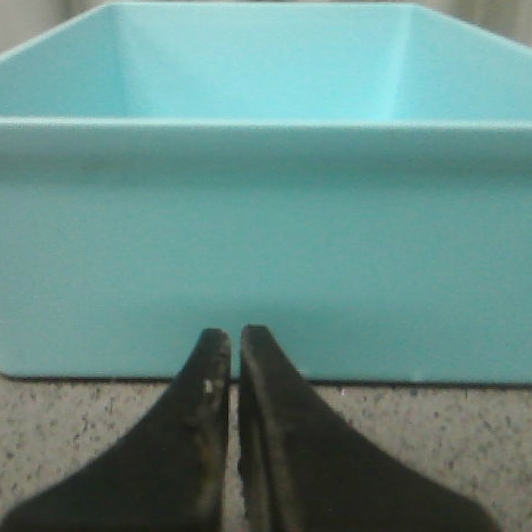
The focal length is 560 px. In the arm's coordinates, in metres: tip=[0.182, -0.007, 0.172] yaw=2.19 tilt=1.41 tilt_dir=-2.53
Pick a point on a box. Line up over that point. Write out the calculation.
Box: pixel (256, 234)
Where the gripper would land: below the picture
Error right in the picture ≈ 0.010 m
Error up in the picture ≈ 0.070 m
Picture right, in the arm's axes = (cos(yaw), sin(yaw)) = (cos(2.19), sin(2.19)) = (-0.580, 0.814)
Picture up, in the arm's axes = (-sin(yaw), cos(yaw)) = (-0.814, -0.580)
Move = error right · picture right + error up · picture up = 0.010 · (-0.580, 0.814) + 0.070 · (-0.814, -0.580) = (-0.063, -0.032) m
Goal = tip + move = (0.182, -0.007) + (-0.063, -0.032) = (0.119, -0.039) m
Length of the move = √((-0.063)² + (-0.032)²) = 0.071 m
Lined up to begin with (within 0.02 m)? 0.071 ≥ 0.02, so no
